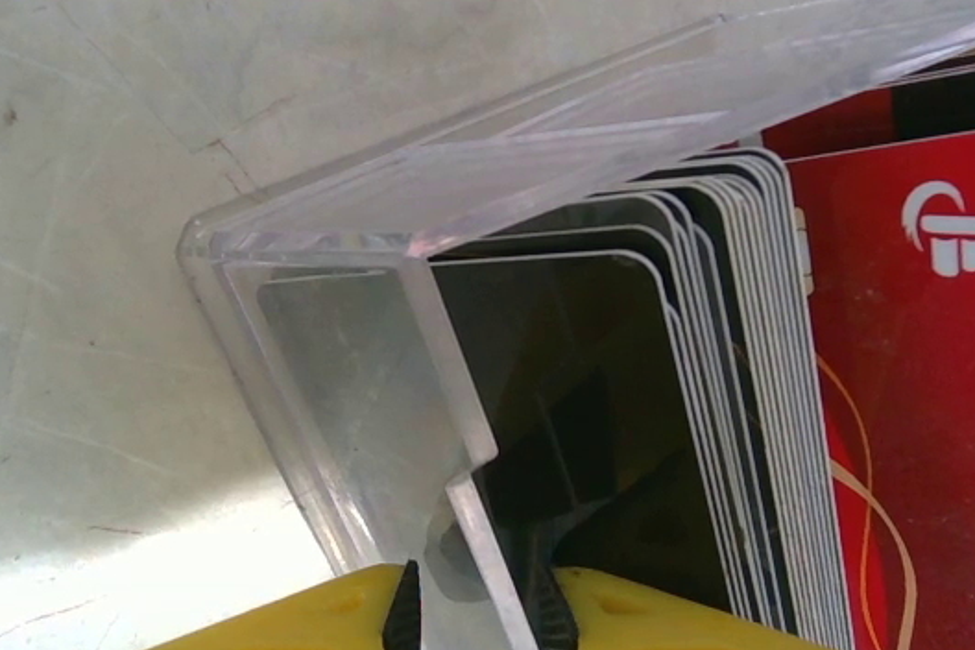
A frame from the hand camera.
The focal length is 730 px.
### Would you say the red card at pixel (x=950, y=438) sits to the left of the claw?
nope

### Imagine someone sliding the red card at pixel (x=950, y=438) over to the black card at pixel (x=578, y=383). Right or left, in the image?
left

